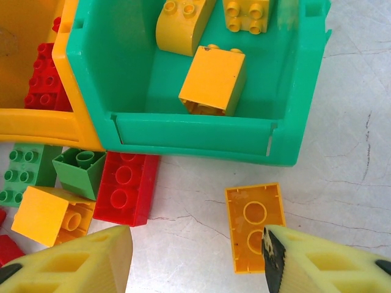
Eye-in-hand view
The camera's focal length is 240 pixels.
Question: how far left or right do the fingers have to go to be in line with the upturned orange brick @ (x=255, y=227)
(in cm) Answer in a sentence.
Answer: The lateral offset of the upturned orange brick @ (x=255, y=227) from the gripper fingertips is 3.4 centimetres right.

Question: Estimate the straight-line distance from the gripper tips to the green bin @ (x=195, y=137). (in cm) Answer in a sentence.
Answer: The green bin @ (x=195, y=137) sits 6.2 centimetres from the gripper's fingertips.

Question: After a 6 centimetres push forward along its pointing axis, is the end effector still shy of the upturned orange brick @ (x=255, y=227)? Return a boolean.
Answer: False

